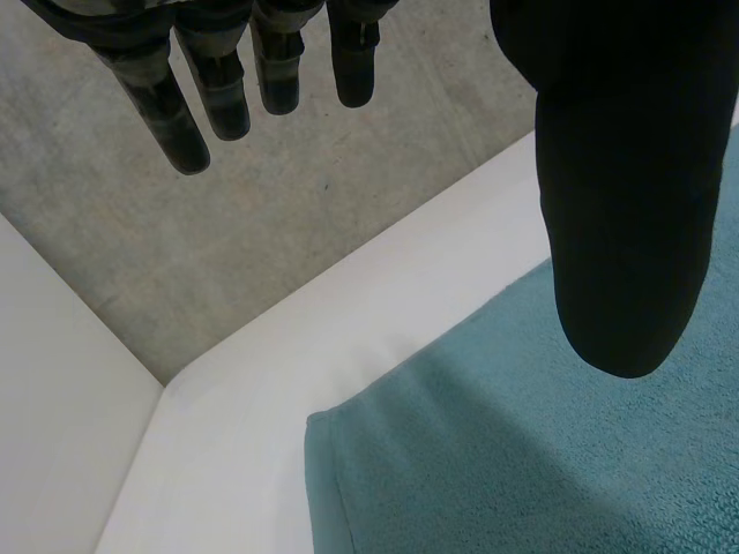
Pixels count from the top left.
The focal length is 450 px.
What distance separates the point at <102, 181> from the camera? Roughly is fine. ~23 inches
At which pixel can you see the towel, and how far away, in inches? <555, 462>, 8 inches
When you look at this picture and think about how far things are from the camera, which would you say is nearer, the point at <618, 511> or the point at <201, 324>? the point at <618, 511>
